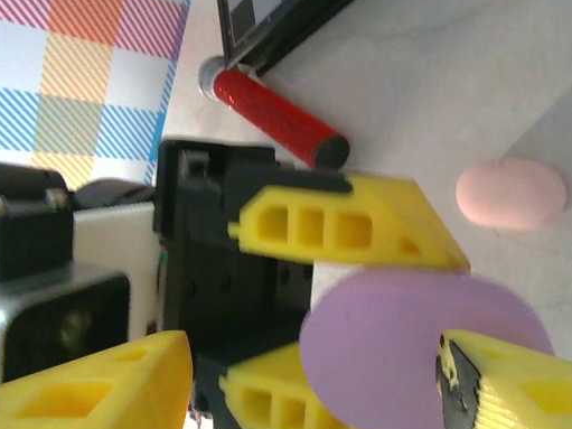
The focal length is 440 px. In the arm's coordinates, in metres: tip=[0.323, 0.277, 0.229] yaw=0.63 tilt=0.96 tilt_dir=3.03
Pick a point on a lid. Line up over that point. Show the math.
Lid: at (424, 347)
Spot straight below the gripper: (364, 341)
Offset right in the image ≈ 0.012 m
Offset up in the image ≈ 0.000 m
Image right, in the arm's axes = (cos(yaw), sin(yaw)) = (cos(0.63), sin(0.63)) = (0.808, 0.589)
Image up, in the arm's axes = (-sin(yaw), cos(yaw)) = (-0.589, 0.808)
Move = offset right × image right + offset up × image up = 0.012 × (0.808, 0.589) + 0.000 × (-0.589, 0.808) = (0.010, 0.007) m
Target = tip + move = (0.323, 0.277) + (0.010, 0.007) = (0.333, 0.284) m
Distance to move = √(0.010² + 0.007²) = 0.012 m
Lined up to begin with (within 0.02 m)? 0.012 < 0.02, so yes
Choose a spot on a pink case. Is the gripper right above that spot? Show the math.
Pink case: at (510, 194)
Spot straight below the gripper: (364, 341)
Offset right in the image ≈ -0.033 m (measured in the arm's xy plane; from this camera angle, the point appears right of the landing spot)
Offset up in the image ≈ 0.050 m
Image right, in the arm's axes = (cos(yaw), sin(yaw)) = (cos(0.63), sin(0.63)) = (0.808, 0.589)
Image up, in the arm's axes = (-sin(yaw), cos(yaw)) = (-0.589, 0.808)
Move = offset right × image right + offset up × image up = -0.033 × (0.808, 0.589) + 0.050 × (-0.589, 0.808) = (-0.056, 0.021) m
Target = tip + move = (0.323, 0.277) + (-0.056, 0.021) = (0.267, 0.298) m
Distance to move = √((-0.056)² + 0.021²) = 0.060 m
Lined up (within 0.02 m)? 0.060 ≥ 0.02, so no
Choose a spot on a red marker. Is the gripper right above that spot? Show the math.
Red marker: at (278, 121)
Spot straight below the gripper: (364, 341)
Offset right in the image ≈ -0.234 m
Offset up in the image ≈ 0.136 m
Image right, in the arm's axes = (cos(yaw), sin(yaw)) = (cos(0.63), sin(0.63)) = (0.808, 0.589)
Image up, in the arm's axes = (-sin(yaw), cos(yaw)) = (-0.589, 0.808)
Move = offset right × image right + offset up × image up = -0.234 × (0.808, 0.589) + 0.136 × (-0.589, 0.808) = (-0.269, -0.028) m
Target = tip + move = (0.323, 0.277) + (-0.269, -0.028) = (0.054, 0.249) m
Distance to move = √((-0.269)² + (-0.028)²) = 0.270 m
Lined up (within 0.02 m)? 0.270 ≥ 0.02, so no
